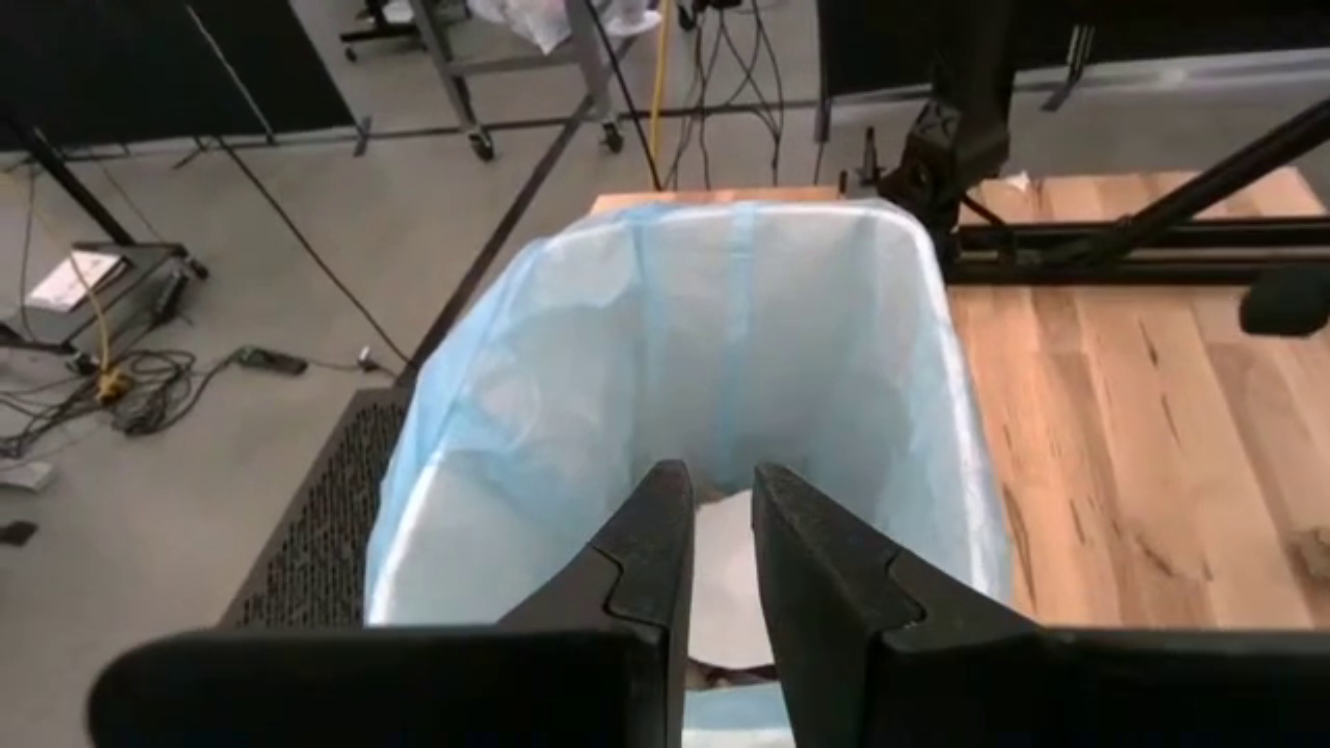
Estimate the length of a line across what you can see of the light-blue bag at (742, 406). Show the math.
Physical span ≈ 19.3 cm
Opposite edges: (405, 421), (970, 396)
Span in the image = sqrt((970 - 405)^2 + (421 - 396)^2) = 566 px
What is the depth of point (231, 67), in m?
2.974
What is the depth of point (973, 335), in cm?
61.2
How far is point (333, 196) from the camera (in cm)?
296.8
